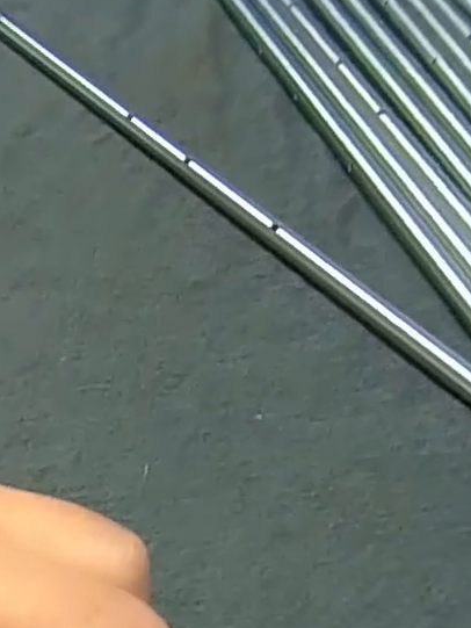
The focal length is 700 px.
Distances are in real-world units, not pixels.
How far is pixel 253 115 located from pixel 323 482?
138 millimetres

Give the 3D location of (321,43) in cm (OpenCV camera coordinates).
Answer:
(3.0, -9.5, 26.6)

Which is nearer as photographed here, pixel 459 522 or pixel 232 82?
pixel 459 522

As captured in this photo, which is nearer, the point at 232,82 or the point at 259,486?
the point at 259,486

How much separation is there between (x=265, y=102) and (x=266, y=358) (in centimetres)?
10.6

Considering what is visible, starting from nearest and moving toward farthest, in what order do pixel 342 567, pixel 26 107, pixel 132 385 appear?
1. pixel 342 567
2. pixel 132 385
3. pixel 26 107

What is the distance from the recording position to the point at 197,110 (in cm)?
25.9

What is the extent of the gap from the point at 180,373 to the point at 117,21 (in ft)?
0.561

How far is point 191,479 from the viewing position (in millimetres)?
172

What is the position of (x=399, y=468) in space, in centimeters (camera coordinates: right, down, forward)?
(4.0, 3.9, 17.6)

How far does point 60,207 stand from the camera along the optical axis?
229mm

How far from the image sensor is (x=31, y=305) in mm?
203

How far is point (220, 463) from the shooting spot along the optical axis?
0.175 metres

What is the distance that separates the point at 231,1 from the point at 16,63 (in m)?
0.086

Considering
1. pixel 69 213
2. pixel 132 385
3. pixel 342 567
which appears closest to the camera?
pixel 342 567

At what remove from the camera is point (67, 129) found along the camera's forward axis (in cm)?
25.1

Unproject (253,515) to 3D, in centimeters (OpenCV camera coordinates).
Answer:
(0.4, 4.9, 16.7)

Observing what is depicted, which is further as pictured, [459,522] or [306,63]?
[306,63]

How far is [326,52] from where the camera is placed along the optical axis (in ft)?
0.867

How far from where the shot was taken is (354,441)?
17.9 centimetres

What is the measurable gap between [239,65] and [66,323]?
13.1 centimetres

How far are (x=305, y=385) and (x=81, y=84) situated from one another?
143mm

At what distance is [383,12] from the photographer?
0.274 meters
